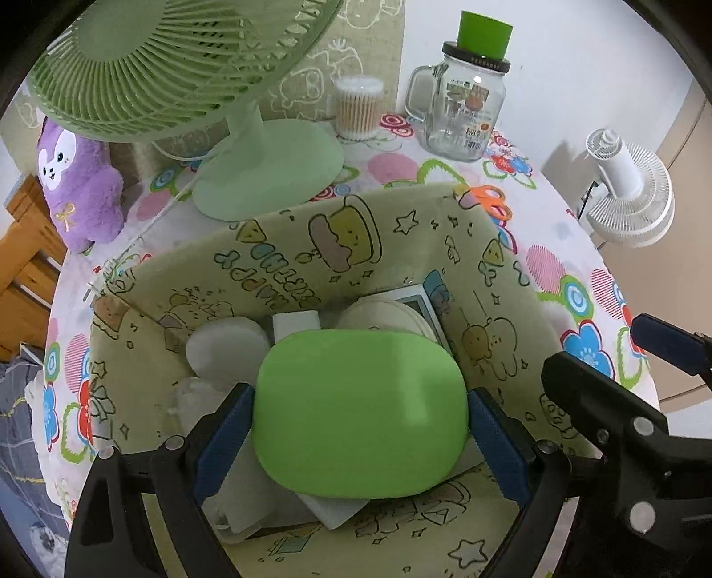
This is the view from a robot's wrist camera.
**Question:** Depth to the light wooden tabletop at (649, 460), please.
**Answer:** not in this picture

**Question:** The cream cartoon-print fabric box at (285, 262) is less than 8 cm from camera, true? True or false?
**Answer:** false

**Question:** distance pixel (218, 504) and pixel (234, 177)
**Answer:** approximately 27.0 cm

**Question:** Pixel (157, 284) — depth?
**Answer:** approximately 10.3 cm

